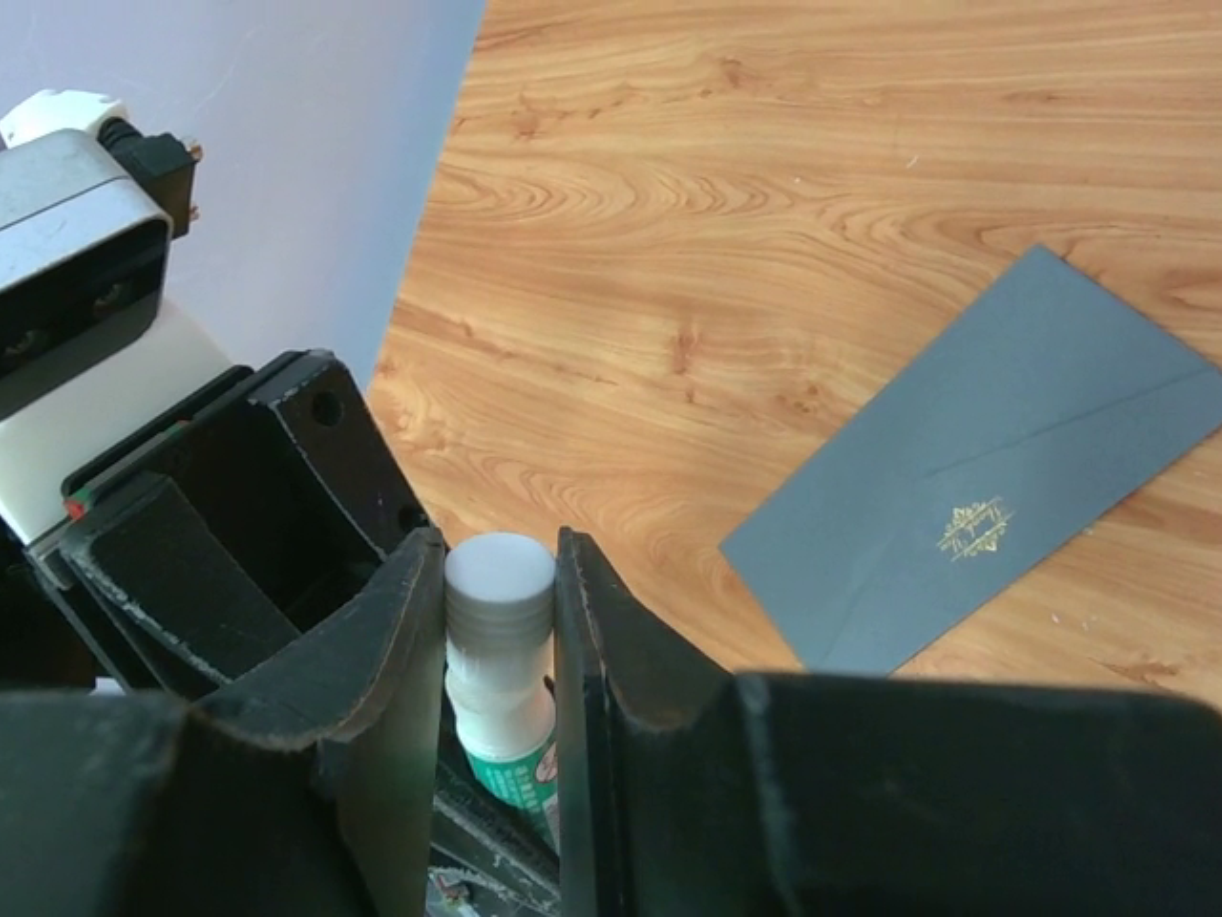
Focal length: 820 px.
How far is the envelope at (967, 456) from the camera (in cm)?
37.2
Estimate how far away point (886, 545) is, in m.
0.409
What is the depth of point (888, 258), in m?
0.432
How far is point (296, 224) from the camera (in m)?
0.720
